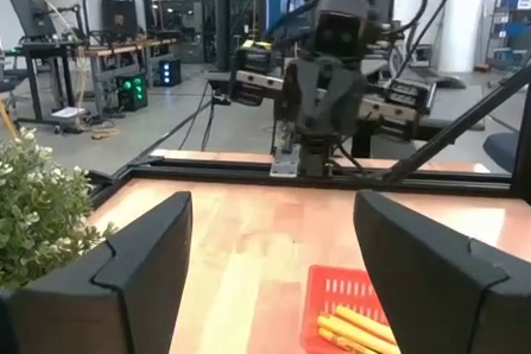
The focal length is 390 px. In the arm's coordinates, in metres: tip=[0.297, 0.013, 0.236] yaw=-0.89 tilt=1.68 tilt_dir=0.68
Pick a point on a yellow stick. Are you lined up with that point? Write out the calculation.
Yellow stick: at (372, 326)
Where the gripper would land if lowered vertically: below the image
Offset right in the image: about 0.114 m
Offset up in the image: about 0.212 m
Image right, in the arm's axes = (cos(yaw), sin(yaw)) = (cos(-0.89), sin(-0.89)) = (0.629, -0.777)
Image up, in the arm's axes = (-sin(yaw), cos(yaw)) = (0.777, 0.629)
Move = offset right * image right + offset up * image up = 0.114 * (0.629, -0.777) + 0.212 * (0.777, 0.629) = (0.236, 0.045) m
Target = tip + move = (0.297, 0.013) + (0.236, 0.045) = (0.533, 0.058) m
Length of the move = sqrt(0.236^2 + 0.045^2) = 0.240 m
Lined up (within 0.02 m)? 0.240 >= 0.02, so no
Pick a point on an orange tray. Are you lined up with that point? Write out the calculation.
Orange tray: at (340, 286)
Where the gripper would land if lowered vertically: below the image
Offset right in the image: about 0.090 m
Offset up in the image: about 0.244 m
Image right, in the arm's axes = (cos(yaw), sin(yaw)) = (cos(-0.89), sin(-0.89)) = (0.629, -0.777)
Image up, in the arm's axes = (-sin(yaw), cos(yaw)) = (0.777, 0.629)
Move = offset right * image right + offset up * image up = 0.090 * (0.629, -0.777) + 0.244 * (0.777, 0.629) = (0.246, 0.084) m
Target = tip + move = (0.297, 0.013) + (0.246, 0.084) = (0.543, 0.097) m
Length of the move = sqrt(0.246^2 + 0.084^2) = 0.260 m
Lined up (within 0.02 m)? 0.260 >= 0.02, so no
